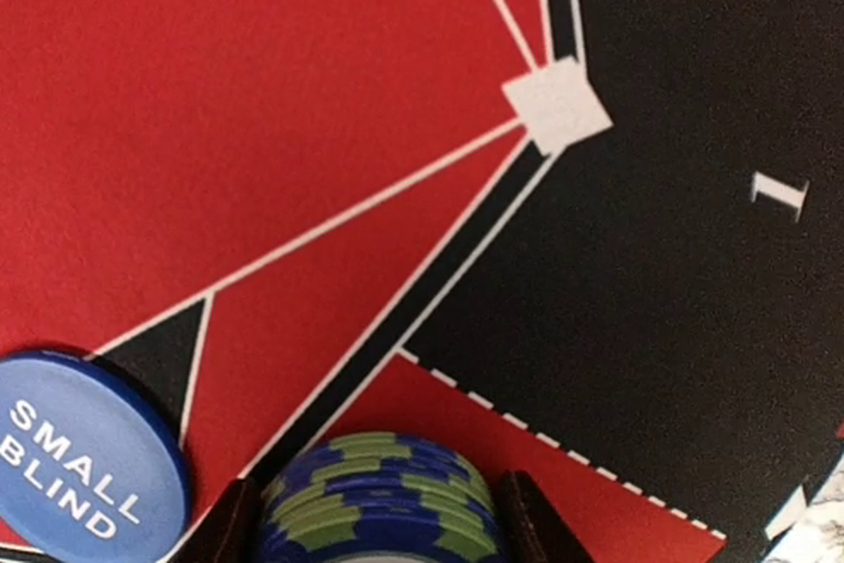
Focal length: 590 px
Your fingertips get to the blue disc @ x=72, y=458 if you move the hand 5 cm left, 1 cm up and 0 cm back.
